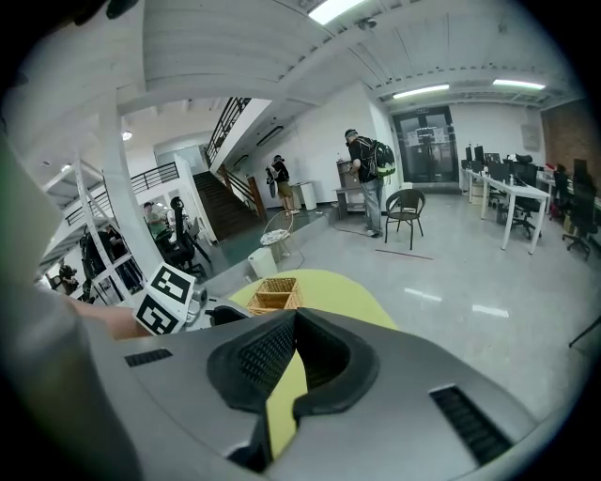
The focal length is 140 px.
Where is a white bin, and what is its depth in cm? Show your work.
Location: (261, 261)
Opposite edges: (251, 266), (273, 259)
Size in the image = √((273 - 251)² + (266 - 259)²) = 23 px
Physical size ≈ 29.1 cm
Depth = focal length · physical size / size in the image = 140 · 29.1 / 23 = 177.1 cm
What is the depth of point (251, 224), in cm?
384.0
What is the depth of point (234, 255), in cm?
217.8
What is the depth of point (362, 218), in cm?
295.0
